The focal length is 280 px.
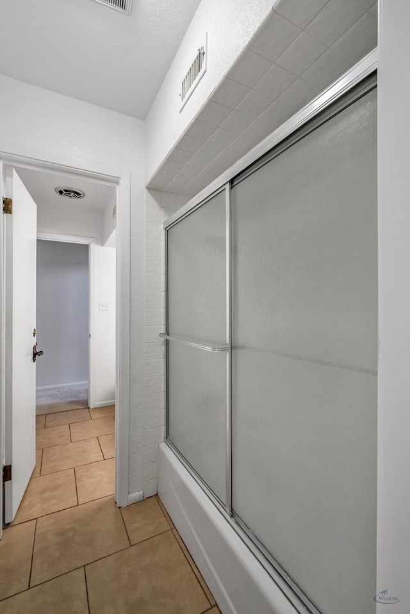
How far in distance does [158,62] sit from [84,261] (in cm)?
360

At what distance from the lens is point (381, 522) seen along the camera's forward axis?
48 cm

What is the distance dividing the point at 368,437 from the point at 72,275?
461cm

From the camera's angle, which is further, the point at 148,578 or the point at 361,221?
the point at 148,578

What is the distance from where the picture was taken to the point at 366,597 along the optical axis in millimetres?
651

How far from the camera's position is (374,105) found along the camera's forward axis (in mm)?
639

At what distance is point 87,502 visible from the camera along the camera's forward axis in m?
1.78

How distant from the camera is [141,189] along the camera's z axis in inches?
71.3

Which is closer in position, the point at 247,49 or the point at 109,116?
the point at 247,49

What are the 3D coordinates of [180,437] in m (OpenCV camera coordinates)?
(-0.15, 0.79, 1.67)

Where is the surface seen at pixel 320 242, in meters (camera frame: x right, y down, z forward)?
(0.32, -0.18, 0.77)

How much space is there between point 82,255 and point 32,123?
313 centimetres

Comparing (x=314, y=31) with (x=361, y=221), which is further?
(x=314, y=31)

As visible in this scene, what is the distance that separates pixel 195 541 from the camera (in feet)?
4.37

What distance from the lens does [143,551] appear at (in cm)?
142

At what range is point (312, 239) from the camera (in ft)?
2.61

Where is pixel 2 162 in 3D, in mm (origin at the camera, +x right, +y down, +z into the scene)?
(-1113, -795, 1518)

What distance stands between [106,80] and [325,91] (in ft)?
4.45

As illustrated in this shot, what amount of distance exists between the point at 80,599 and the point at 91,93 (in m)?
2.55

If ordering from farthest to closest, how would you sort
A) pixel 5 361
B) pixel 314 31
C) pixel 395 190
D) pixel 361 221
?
pixel 5 361
pixel 314 31
pixel 361 221
pixel 395 190

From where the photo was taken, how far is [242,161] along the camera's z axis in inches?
41.6

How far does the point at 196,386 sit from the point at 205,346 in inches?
14.1

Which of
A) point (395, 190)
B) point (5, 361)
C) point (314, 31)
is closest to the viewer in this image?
point (395, 190)
